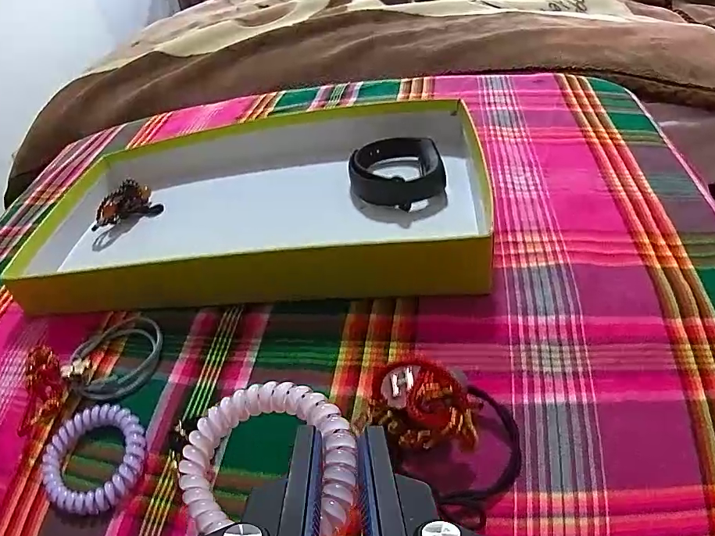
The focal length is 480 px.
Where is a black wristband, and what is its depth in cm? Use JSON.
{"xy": [379, 190], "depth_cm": 25.6}
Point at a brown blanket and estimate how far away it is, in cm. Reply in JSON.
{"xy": [661, 34], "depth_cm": 58.8}
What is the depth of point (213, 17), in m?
0.97
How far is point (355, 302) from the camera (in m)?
0.22
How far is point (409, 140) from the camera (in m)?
0.28
